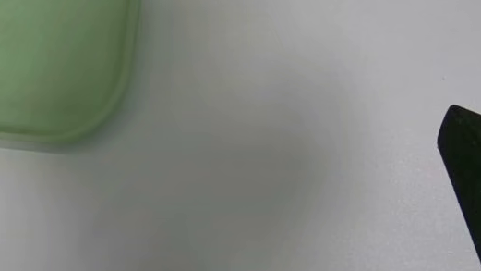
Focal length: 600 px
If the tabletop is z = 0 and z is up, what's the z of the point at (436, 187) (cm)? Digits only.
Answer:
0.0
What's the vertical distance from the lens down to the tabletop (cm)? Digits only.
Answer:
24.6
